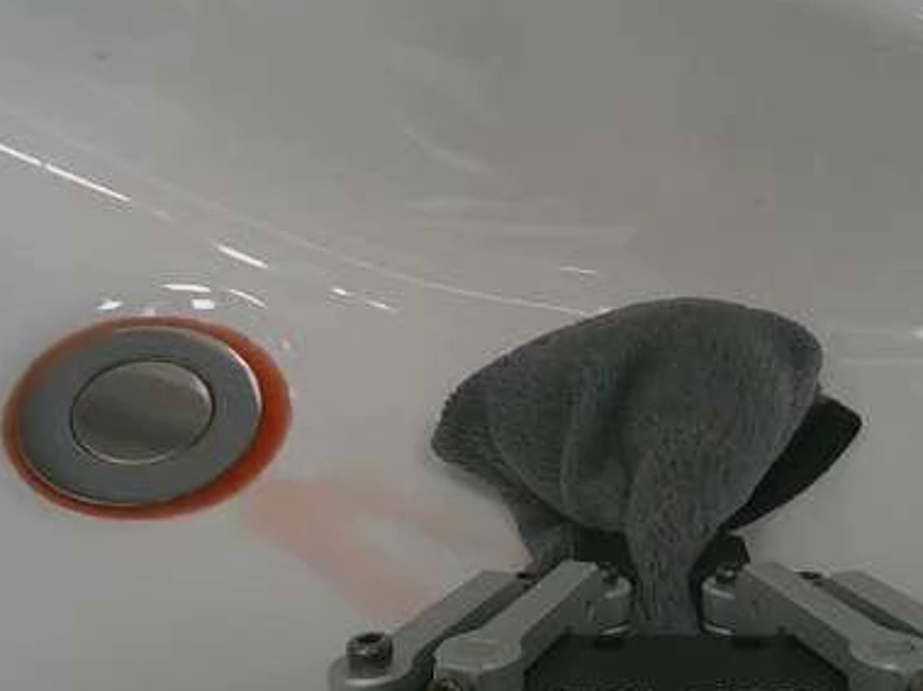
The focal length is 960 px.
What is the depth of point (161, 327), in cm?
26.4
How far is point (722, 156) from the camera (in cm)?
23.8
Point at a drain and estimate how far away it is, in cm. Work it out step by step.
Pixel: (142, 414)
Opposite edges: (8, 416), (286, 416)
Size in pixels = 286 - 8 = 278 px
True size ≈ 7.1 cm
Depth = focal length × true size / size in pixels = 960 × 7.1 / 278 = 24.5 cm
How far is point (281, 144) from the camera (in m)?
0.27
